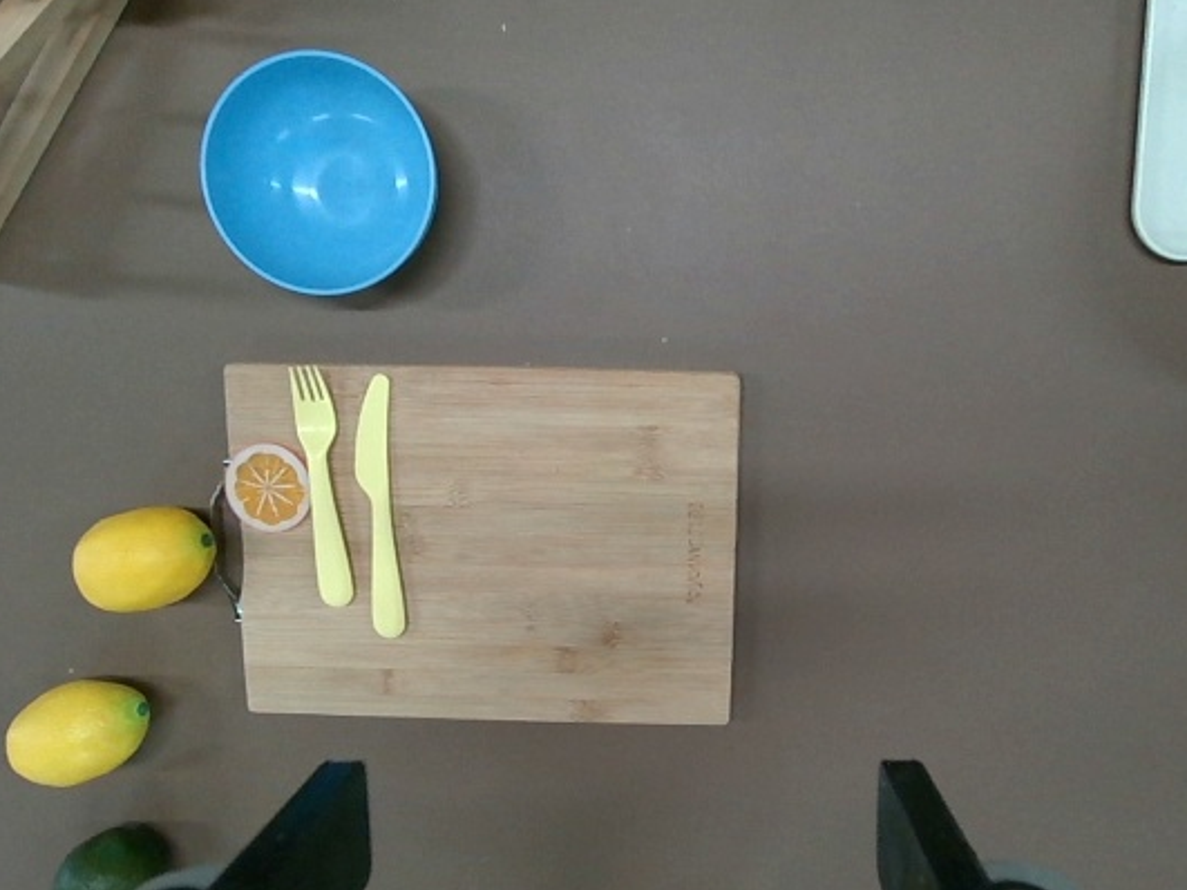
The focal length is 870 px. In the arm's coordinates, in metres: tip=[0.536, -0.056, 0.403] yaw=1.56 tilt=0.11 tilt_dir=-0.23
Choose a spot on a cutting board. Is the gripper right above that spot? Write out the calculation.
Cutting board: at (566, 497)
Where the gripper would land: (678, 428)
Offset right in the image ≈ -0.073 m
Offset up in the image ≈ -0.043 m
Image right, in the arm's axes = (cos(yaw), sin(yaw)) = (cos(1.56), sin(1.56)) = (0.011, 1.000)
Image up, in the arm's axes = (-sin(yaw), cos(yaw)) = (-1.000, 0.011)
Move = offset right × image right + offset up × image up = -0.073 × (0.011, 1.000) + (-0.043) × (-1.000, 0.011) = (0.042, -0.073) m
Goal = tip + move = (0.536, -0.056) + (0.042, -0.073) = (0.578, -0.129) m
Length of the move = √(0.042² + (-0.073)²) = 0.084 m
Lined up (within 0.02 m)? 0.084 ≥ 0.02, so no
